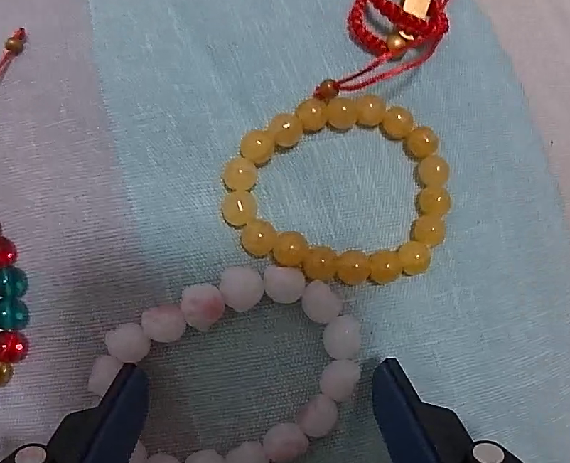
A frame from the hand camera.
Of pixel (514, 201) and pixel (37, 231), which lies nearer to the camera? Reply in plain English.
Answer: The nearer one is pixel (37, 231).
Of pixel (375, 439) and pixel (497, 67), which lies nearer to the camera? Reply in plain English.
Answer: The nearer one is pixel (375, 439).
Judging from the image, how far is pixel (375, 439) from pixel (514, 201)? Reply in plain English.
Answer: 9.0 centimetres
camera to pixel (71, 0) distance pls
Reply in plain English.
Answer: Around 12.9 centimetres.
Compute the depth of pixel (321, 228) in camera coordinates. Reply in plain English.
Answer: About 12.6 centimetres.
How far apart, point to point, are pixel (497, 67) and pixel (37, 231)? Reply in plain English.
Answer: Somewhere around 16.7 centimetres.
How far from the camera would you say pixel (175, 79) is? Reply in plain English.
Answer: I'd estimate 12.8 centimetres.
